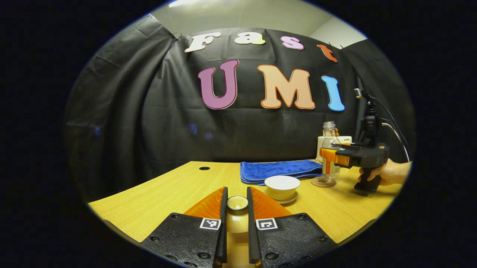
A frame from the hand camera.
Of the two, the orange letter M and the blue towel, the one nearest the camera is the blue towel.
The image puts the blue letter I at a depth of 56.8 cm.
